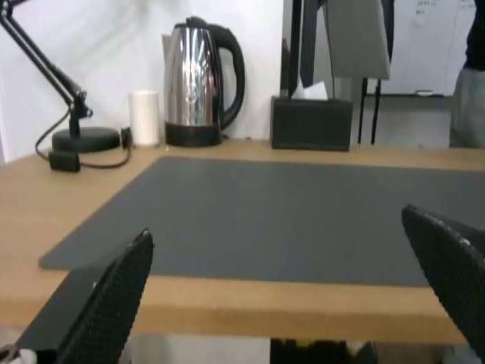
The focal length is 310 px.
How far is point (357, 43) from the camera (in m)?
1.759
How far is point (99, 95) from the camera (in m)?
0.861
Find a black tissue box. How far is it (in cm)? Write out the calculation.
Position in the image: (303, 123)
Opposite edges: (271, 122), (350, 125)
Apparent size = √((350 − 271)² + (125 − 122)²) = 79 px
Real size ≈ 19.9 cm
Depth = focal length × real size / apparent size = 310 × 19.9 / 79 = 78.1 cm
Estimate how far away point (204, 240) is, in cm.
31.8
